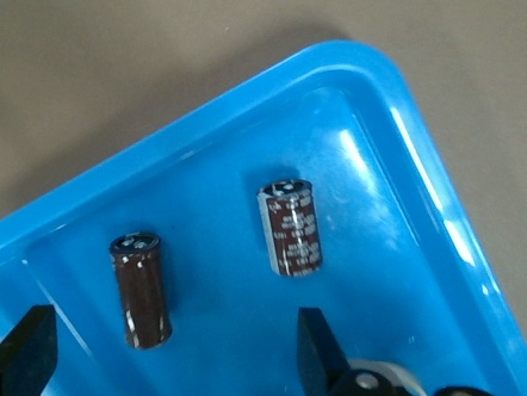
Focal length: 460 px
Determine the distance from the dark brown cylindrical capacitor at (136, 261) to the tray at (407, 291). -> about 0.164 meters
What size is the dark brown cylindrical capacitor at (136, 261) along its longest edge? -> about 0.066 meters
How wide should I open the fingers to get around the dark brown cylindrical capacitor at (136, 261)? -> about 0.023 meters
